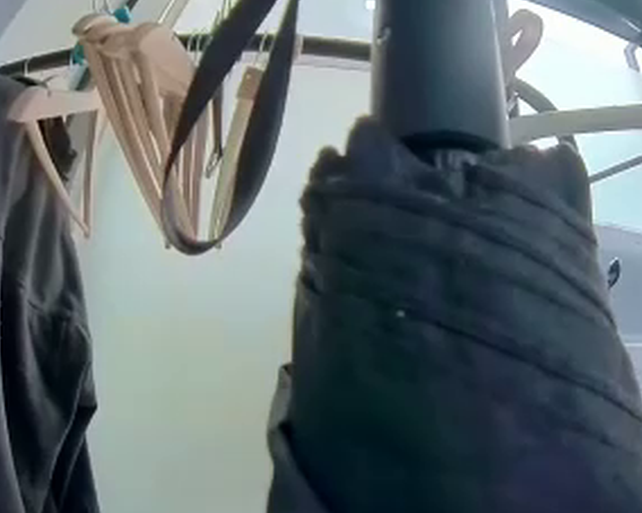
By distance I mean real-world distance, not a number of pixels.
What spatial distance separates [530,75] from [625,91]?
14.37 inches

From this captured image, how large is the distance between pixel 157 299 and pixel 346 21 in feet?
2.683

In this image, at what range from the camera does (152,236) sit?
28.50 inches

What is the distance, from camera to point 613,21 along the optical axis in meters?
0.834

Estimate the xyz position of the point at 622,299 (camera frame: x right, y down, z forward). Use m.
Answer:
(0.678, 0.077, 0.572)

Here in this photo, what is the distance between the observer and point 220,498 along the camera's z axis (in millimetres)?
569

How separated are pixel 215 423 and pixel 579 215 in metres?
0.683

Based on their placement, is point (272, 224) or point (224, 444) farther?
point (272, 224)

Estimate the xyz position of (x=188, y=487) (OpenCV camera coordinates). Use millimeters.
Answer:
(-279, 414, 580)

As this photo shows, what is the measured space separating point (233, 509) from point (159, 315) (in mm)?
390

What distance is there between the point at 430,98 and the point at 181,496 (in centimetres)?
75.8

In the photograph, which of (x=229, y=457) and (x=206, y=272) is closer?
(x=229, y=457)

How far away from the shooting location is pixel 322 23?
880 mm

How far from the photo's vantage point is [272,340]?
63.9 cm

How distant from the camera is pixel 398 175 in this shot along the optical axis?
64mm

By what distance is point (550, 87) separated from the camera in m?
0.749

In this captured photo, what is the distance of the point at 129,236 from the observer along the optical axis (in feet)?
2.384

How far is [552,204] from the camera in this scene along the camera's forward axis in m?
0.055

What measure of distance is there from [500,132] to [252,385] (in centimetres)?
63.1

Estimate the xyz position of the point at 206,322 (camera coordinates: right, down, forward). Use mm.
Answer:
(-218, 117, 662)
